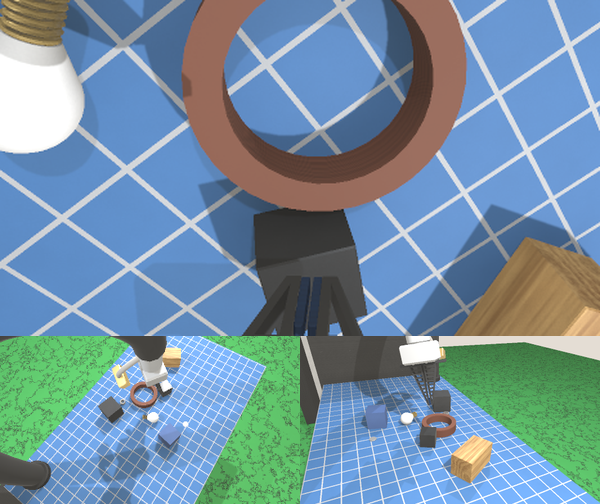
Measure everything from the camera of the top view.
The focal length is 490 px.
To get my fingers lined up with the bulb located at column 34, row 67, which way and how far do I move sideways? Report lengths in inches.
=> My estimate is 3.3 in to the left.
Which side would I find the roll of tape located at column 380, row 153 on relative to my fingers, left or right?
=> Right, no doubt.
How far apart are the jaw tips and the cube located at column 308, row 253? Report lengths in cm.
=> 6.1 cm, roughly.
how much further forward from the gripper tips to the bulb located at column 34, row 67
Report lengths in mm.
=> 39 mm more.
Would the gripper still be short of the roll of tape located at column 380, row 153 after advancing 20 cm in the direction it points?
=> no
